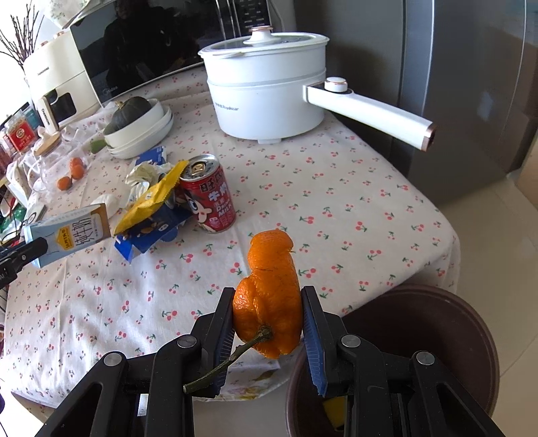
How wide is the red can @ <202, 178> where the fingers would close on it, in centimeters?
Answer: The red can @ <202, 178>: about 5.0 cm.
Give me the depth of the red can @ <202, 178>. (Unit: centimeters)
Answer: The depth is 24.5 cm.
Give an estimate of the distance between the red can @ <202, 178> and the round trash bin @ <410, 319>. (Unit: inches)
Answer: Around 13.2 in.
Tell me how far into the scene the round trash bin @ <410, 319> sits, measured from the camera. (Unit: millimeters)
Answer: That's 295 mm.
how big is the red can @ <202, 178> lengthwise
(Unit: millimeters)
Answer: Roughly 96 mm at its longest.
